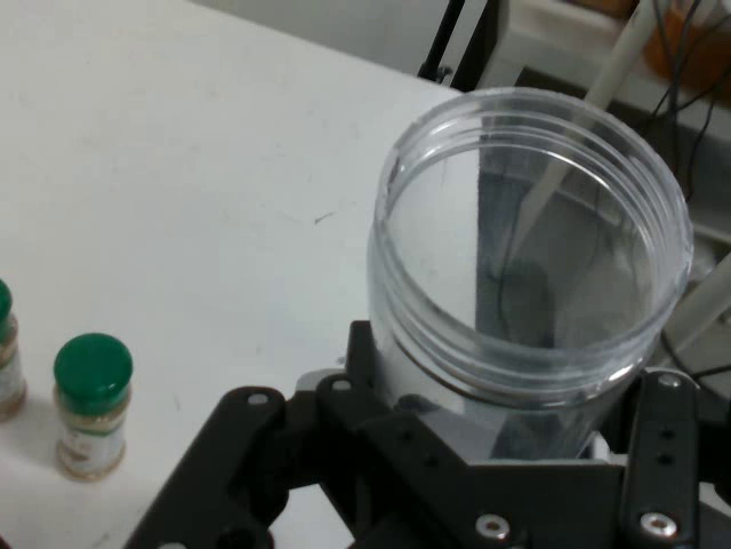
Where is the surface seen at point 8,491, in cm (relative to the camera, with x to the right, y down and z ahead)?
(-20.1, 12.3, 39.2)

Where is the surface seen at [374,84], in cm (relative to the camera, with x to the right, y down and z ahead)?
(0.8, -20.7, 75.6)

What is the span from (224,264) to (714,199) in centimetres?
119.4

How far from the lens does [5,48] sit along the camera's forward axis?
620 mm

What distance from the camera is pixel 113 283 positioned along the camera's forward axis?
19.64 inches

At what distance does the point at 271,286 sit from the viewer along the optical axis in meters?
0.538

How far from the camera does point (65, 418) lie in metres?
0.354

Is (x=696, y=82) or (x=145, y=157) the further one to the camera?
(x=696, y=82)

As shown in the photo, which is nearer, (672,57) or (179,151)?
(179,151)

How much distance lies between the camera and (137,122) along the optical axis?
610mm

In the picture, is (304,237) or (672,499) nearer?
(672,499)

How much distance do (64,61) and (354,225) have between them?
0.304m

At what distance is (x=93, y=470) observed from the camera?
397 mm

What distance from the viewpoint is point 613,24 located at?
1.253 m

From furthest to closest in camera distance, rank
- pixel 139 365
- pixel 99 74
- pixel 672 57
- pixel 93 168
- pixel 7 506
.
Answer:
pixel 672 57 → pixel 99 74 → pixel 93 168 → pixel 139 365 → pixel 7 506

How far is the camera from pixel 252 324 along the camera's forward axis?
0.511 m

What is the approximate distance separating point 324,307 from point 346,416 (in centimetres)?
41.0

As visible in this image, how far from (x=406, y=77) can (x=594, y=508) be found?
0.724 m

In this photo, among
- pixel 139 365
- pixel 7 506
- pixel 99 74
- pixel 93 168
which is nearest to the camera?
pixel 7 506

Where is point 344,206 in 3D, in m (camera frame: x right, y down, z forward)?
(-0.020, -0.060, 0.620)

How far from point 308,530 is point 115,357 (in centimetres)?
16.7

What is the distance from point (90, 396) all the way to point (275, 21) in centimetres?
97.7

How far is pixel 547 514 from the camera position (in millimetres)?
105
